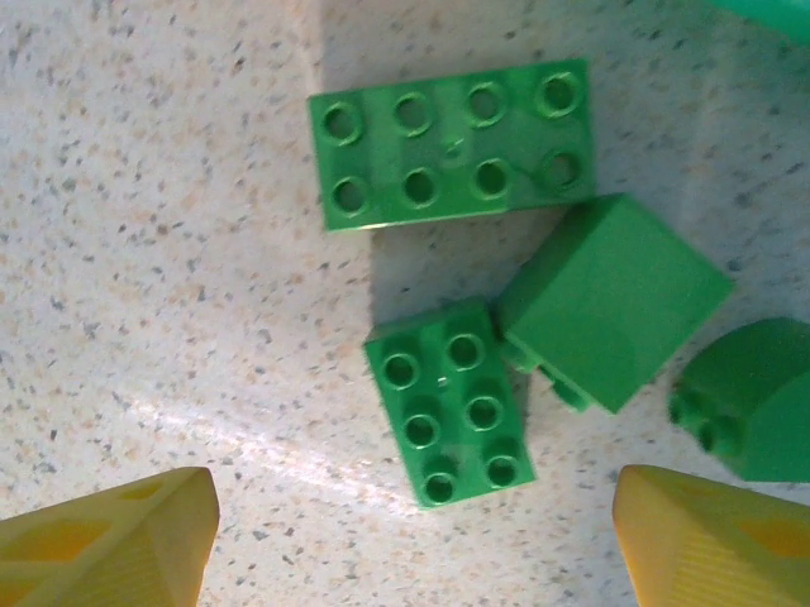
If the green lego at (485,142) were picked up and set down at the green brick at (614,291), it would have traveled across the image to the right.
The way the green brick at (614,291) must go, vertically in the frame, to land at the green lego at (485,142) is up.
